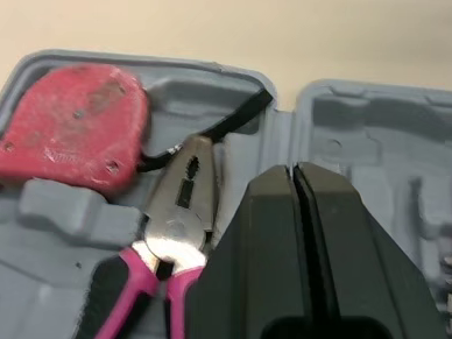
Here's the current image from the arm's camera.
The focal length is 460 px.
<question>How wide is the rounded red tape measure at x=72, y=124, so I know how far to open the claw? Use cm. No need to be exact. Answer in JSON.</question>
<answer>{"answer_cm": 6}</answer>
